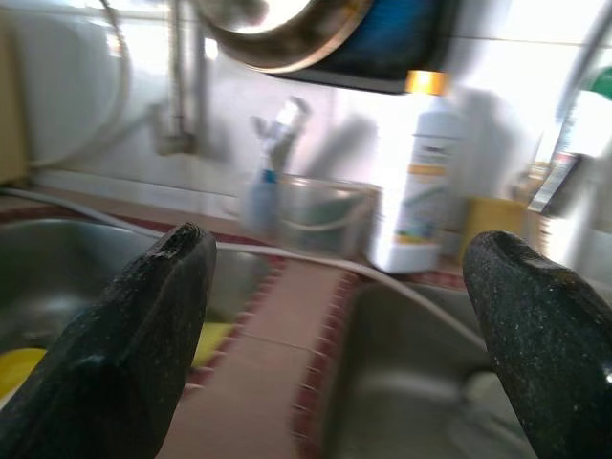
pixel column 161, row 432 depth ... 70 mm
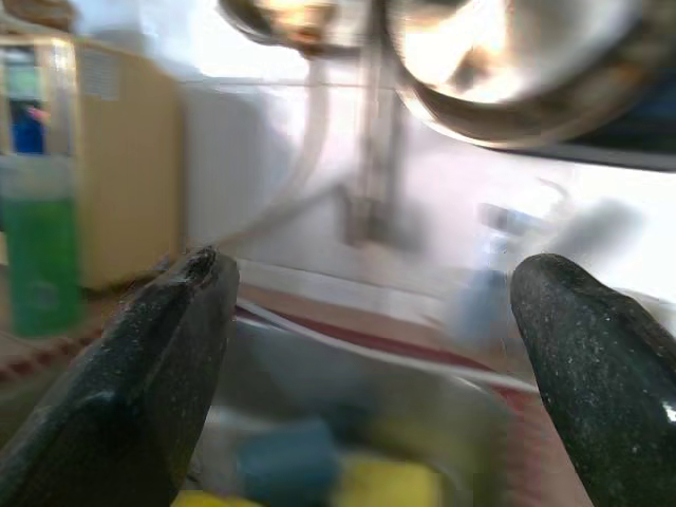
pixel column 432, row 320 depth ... 498 mm
